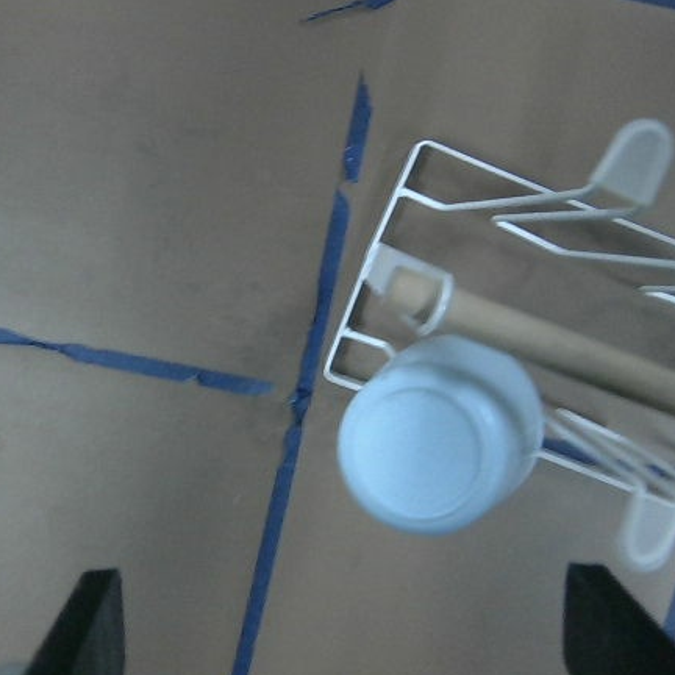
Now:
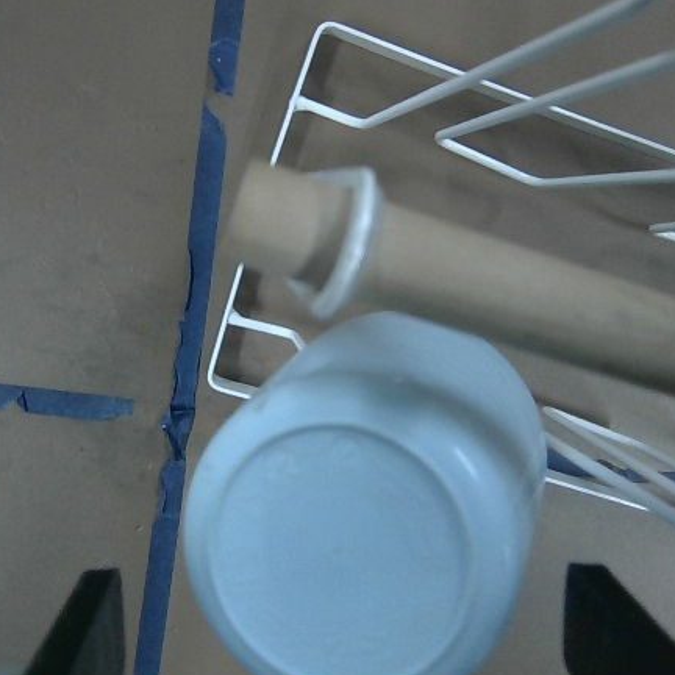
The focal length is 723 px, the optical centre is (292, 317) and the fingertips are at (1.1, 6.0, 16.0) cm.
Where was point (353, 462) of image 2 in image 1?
[430, 407]
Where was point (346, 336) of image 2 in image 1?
[429, 346]
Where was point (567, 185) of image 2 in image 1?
[583, 257]
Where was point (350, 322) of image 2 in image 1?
[432, 339]
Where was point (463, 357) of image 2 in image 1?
[493, 362]
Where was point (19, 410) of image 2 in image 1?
[196, 383]
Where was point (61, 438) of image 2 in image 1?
[221, 405]
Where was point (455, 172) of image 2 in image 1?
[505, 242]
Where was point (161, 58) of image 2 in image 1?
[312, 157]
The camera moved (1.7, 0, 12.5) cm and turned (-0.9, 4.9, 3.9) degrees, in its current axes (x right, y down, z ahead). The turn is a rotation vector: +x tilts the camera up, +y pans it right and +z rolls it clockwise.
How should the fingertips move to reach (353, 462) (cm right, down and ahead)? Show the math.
Same point in image 1: (430, 407)
Lens distortion: small
Corrected for the turn = (430, 407) rotated by (0.9, -4.9, -3.9) degrees = (372, 387)
Parallax in y = 387 - 462 = -75 px
Pixels from centre = 387 - 317 = 70 px
Depth = (focal length × move down - pixels from centre × move ahead) / parallax = (723 × 0 - 70 × 12.5) / (-75) = (0 - 875) / (-75) = -875 / (-75) = 11.7 cm
Right of the camera = (x - centre x) × depth / focal length = (353 - 292) × 11.7 / 723 = 1.0 cm
Down from the camera = (y - centre y) × depth / focal length = (462 - 317) × 11.7 / 723 = 2.3 cm
From the fingertips = (right, down, depth) - fingertips = (1.0, 2.3, 11.7) - (1.1, 6.0, 16.0) = (-0.1, -3.7, -4.3) cm
Would the fingertips close on that exact spot? no
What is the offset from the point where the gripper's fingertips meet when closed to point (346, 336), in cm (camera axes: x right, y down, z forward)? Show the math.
Same point in image 1: (429, 346)
Lens distortion: small
Corrected for the turn = (429, 346) rotated by (0.9, -4.9, -3.9) degrees = (367, 327)
Parallax in x = 367 - 346 = 21 px
Pixels from centre = 367 - 292 = 75 px
Depth = (focal length × move right - pixels from centre × move ahead) / parallax = (723 × 1.7 - 75 × 12.5) / 21 = (1229.1 - 937.5) / 21 = 291.6 / 21 = 13.9 cm
Right of the camera = (x - centre x) × depth / focal length = (346 - 292) × 13.9 / 723 = 1.0 cm
Down from the camera = (y - centre y) × depth / focal length = (336 - 317) × 13.9 / 723 = 0.4 cm
From the fingertips = (right, down, depth) - fingertips = (1.0, 0.4, 13.9) - (1.1, 6.0, 16.0) = (-0.1, -5.6, -2.1) cm
Would the fingertips close on that exact spot? no
